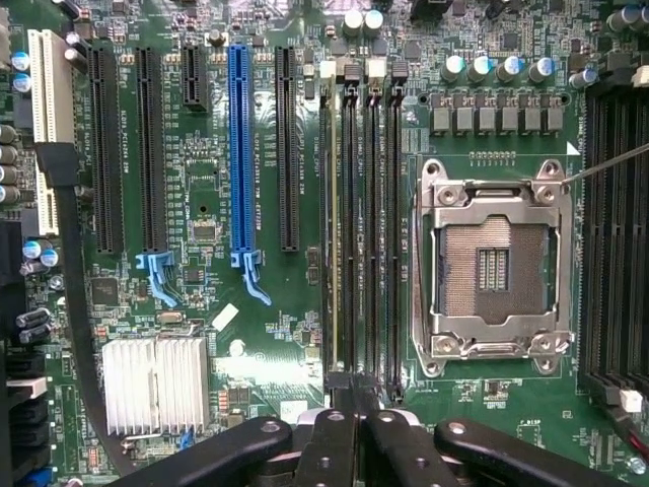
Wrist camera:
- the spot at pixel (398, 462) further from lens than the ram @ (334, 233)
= no
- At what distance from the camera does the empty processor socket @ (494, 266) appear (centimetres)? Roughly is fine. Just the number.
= 19
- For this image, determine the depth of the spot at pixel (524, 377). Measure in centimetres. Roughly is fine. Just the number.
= 19
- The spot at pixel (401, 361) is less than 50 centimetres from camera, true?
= yes
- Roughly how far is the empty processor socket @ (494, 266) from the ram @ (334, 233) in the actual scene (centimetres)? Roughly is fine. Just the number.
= 8
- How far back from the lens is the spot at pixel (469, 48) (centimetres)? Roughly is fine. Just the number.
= 18
